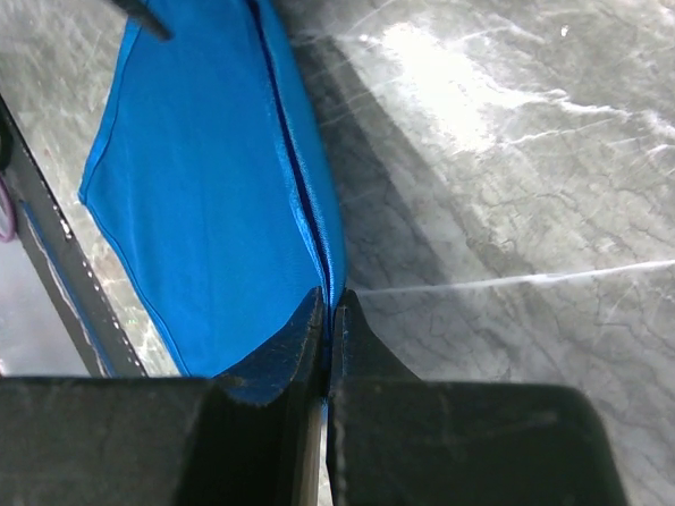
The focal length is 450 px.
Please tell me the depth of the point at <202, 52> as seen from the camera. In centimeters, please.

21.6

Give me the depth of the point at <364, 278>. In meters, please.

0.197

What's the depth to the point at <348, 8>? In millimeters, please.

164

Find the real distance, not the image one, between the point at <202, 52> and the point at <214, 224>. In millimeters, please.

88

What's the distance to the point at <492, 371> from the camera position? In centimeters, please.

16.9

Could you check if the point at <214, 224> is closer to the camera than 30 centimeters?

Yes

